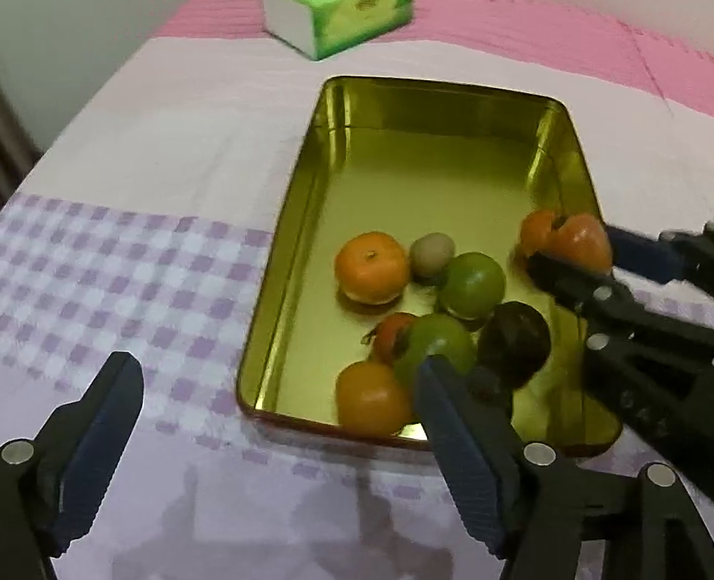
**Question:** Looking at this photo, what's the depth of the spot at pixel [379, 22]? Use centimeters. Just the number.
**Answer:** 39.4

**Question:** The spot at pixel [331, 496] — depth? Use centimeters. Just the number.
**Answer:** 20.6

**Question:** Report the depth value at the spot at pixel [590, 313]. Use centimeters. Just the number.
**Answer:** 15.0

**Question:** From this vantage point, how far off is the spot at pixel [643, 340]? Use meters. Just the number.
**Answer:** 0.130

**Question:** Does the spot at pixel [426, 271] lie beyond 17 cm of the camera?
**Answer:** Yes

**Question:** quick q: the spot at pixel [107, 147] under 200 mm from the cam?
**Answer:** No

